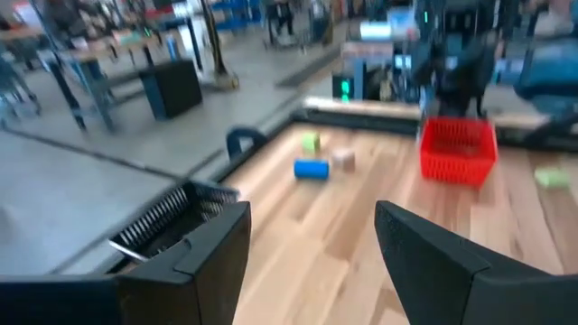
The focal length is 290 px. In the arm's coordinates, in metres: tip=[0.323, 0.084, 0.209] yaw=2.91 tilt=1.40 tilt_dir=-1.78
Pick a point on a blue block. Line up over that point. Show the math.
Blue block: at (310, 168)
Where the gripper would land: below the picture
Error right in the picture ≈ 0.002 m
Error up in the picture ≈ 0.378 m
Picture right, in the arm's axes = (cos(yaw), sin(yaw)) = (cos(2.91), sin(2.91)) = (-0.973, 0.230)
Picture up, in the arm's axes = (-sin(yaw), cos(yaw)) = (-0.230, -0.973)
Move = error right · picture right + error up · picture up = 0.002 · (-0.973, 0.230) + 0.378 · (-0.230, -0.973) = (-0.089, -0.367) m
Goal = tip + move = (0.323, 0.084) + (-0.089, -0.367) = (0.234, -0.283) m
Length of the move = √((-0.089)² + (-0.367)²) = 0.378 m
Lined up before the move (within 0.02 m)? 0.378 ≥ 0.02, so no
